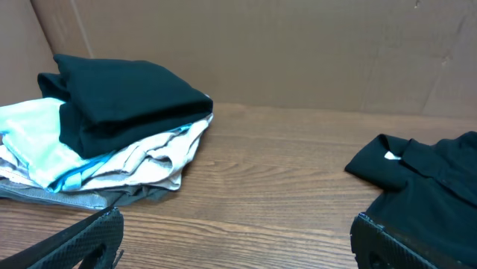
Am I, at my fingertips, closer than 190 millimeters to the black fabric seen at (x=130, y=100)? Answer yes or no.
=> No
